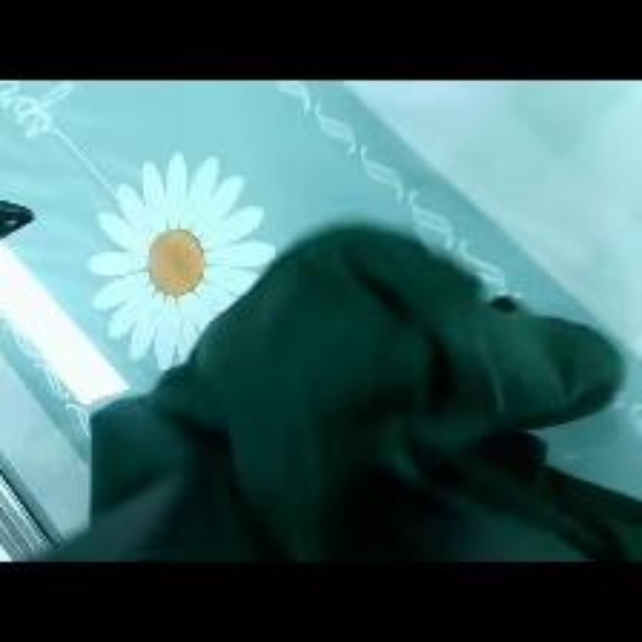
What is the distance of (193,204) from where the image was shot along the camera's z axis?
38.6 cm

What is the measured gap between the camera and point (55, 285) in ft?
1.418

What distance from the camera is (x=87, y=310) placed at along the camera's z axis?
42.1cm

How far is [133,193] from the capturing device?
15.91 inches

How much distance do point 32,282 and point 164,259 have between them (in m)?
0.106

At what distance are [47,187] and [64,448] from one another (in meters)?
0.173

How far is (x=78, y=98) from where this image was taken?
41.5 cm

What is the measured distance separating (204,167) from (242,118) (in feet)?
0.114

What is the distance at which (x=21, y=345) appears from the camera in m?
0.447

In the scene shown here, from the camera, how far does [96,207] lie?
41.6 cm

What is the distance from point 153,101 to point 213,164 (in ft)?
0.191

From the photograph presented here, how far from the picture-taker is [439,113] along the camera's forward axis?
320mm

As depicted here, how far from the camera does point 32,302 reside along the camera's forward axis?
0.441 meters

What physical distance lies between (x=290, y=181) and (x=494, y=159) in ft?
0.347

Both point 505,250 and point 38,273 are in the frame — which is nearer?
point 505,250

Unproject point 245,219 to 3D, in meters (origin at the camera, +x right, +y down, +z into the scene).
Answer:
(-0.019, -0.078, 0.370)

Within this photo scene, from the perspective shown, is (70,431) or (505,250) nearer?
(505,250)

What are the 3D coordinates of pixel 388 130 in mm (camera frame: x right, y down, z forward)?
(55, -114, 332)

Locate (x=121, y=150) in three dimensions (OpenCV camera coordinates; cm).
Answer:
(-9.7, -12.8, 40.7)

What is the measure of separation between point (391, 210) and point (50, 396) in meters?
0.255
